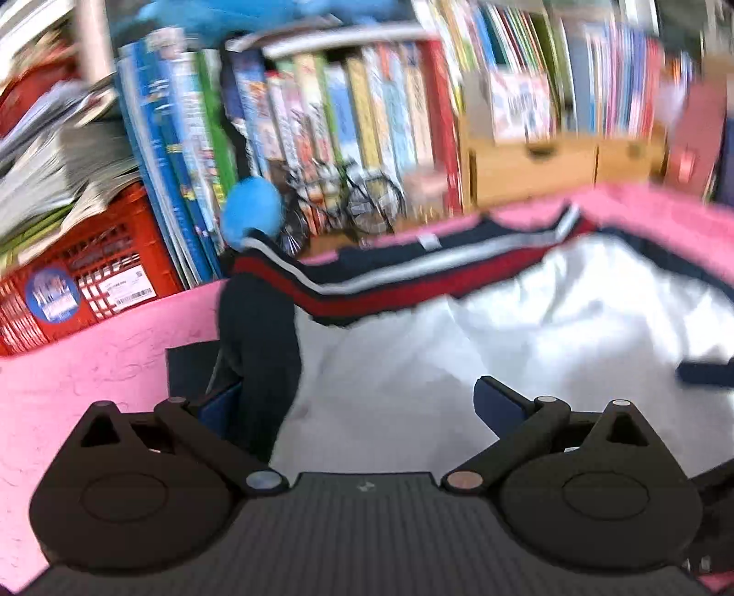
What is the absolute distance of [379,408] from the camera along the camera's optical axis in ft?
0.509

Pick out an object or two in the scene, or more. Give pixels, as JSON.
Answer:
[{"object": "navy sleeve", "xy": [262, 330]}]

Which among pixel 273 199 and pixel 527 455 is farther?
pixel 273 199

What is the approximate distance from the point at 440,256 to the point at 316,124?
0.216 m

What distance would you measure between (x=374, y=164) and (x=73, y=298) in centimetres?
40.5

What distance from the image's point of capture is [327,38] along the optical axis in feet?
0.934

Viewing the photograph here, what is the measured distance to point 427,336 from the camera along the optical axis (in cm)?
18.8

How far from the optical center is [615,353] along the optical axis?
16.1 centimetres

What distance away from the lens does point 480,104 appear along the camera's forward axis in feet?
1.167

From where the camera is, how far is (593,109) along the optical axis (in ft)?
1.274

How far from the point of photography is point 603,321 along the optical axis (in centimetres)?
17.8

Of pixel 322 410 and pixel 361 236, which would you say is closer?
pixel 322 410

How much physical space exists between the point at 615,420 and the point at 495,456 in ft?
0.137

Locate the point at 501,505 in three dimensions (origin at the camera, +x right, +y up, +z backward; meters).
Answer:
(0.024, -0.037, -0.050)

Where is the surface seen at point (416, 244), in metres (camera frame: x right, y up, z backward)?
(0.038, 0.041, -0.260)

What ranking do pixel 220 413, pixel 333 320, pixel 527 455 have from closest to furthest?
pixel 527 455 < pixel 220 413 < pixel 333 320

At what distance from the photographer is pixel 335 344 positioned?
18.7cm

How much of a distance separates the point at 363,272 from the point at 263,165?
19.6cm
